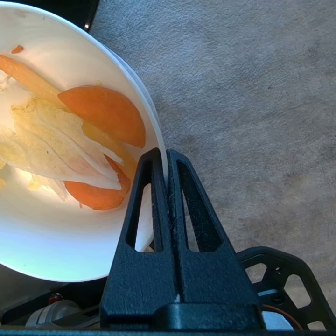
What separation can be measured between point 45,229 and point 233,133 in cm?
66.6

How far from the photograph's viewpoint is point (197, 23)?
2.320 ft

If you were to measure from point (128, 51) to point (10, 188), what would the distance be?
625 mm

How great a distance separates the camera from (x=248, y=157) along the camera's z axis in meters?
0.790

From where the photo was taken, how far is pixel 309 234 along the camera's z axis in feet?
2.756

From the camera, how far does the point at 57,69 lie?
0.138 metres

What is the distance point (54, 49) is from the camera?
13.2cm

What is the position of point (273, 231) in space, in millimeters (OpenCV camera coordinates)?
(281, 171, 838)

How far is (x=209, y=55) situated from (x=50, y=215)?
0.652 m

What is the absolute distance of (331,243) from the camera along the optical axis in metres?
0.845

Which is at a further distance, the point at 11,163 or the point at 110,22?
the point at 110,22

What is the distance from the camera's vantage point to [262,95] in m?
0.752

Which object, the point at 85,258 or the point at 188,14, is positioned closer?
the point at 85,258

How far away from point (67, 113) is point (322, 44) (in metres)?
0.757

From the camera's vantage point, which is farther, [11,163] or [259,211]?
[259,211]

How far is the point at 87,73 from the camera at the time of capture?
139 mm

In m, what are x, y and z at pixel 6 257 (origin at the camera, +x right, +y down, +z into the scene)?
(-0.082, 0.045, 0.145)
